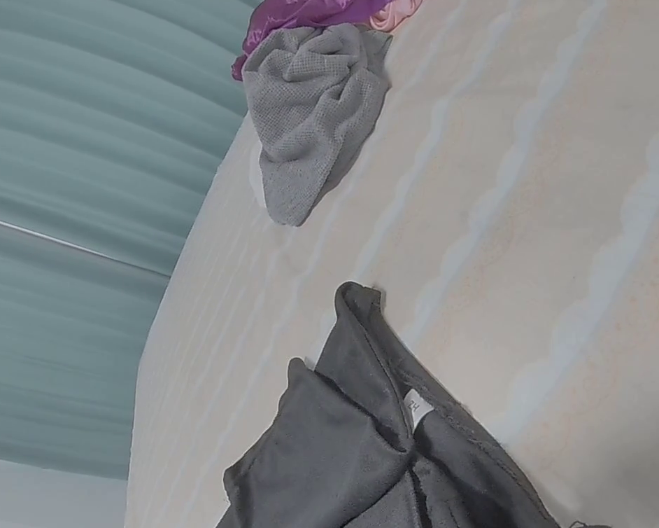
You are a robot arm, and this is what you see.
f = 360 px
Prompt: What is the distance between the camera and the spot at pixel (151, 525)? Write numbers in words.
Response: forty-nine centimetres

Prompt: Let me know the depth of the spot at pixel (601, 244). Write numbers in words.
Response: thirteen centimetres

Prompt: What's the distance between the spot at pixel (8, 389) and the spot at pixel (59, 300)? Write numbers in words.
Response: seventy centimetres

